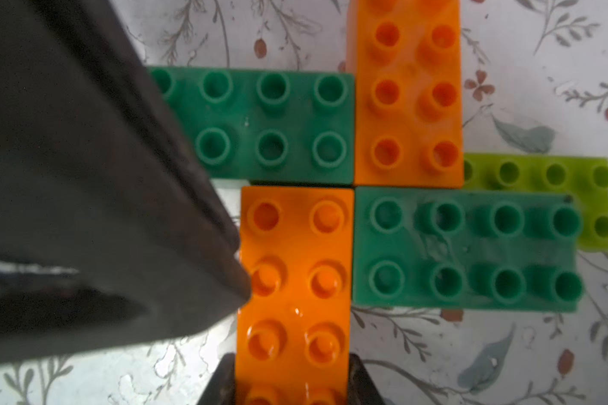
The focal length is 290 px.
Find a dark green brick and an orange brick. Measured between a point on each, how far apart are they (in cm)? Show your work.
Dark green brick: pixel (462, 251), depth ~ 8.6 cm
Orange brick: pixel (295, 268), depth ~ 8.6 cm
Gap in the image plane ~ 5.0 cm
Depth gap = 8.6 - 8.6 = 0.0 cm
Straight-line distance = sqrt(gap in the image plane**2 + depth gap**2) = sqrt(5.0**2 + 0.0**2) = 5.0 cm
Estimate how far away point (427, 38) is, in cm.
8.7
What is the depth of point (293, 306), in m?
0.085
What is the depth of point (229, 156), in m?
0.089
